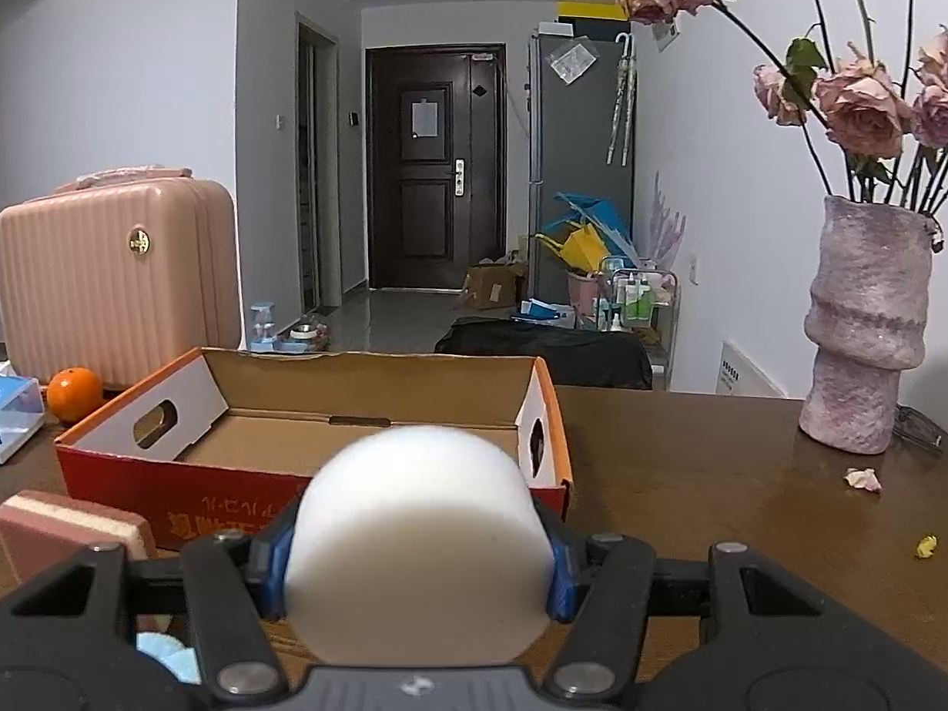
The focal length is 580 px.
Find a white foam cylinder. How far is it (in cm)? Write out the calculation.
Position in the image: (419, 558)
Edge pixels: (292, 546), (549, 546)
Apparent span = 549 - 292 = 257 px
Actual span: about 4.6 cm
Distance = focal length * actual span / apparent span = 580 * 4.6 / 257 = 10.4 cm
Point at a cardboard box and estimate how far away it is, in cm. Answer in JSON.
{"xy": [218, 439], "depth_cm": 49.2}
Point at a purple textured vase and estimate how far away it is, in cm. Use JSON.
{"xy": [872, 283], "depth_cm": 38.1}
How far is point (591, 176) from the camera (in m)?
2.74
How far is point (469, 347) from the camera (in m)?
1.29
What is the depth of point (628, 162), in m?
2.67
